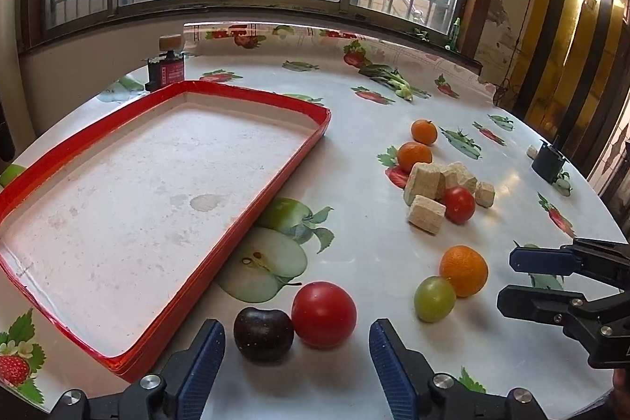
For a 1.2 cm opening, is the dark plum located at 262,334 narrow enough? no
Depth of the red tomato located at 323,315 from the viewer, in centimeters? From where the picture was taken, the red tomato located at 323,315 is about 12.8 cm away.
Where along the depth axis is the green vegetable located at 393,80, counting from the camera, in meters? The green vegetable located at 393,80 sits 0.506 m from the camera.
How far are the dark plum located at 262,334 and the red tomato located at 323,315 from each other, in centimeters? A string stretched from the dark plum located at 262,334 to the red tomato located at 323,315 would measure 2.9 cm.
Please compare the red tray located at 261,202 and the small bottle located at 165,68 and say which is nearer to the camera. Of the red tray located at 261,202 and the small bottle located at 165,68, the camera is closer to the red tray.
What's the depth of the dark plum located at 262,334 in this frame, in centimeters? Measured from the camera, the dark plum located at 262,334 is 12.2 cm away.
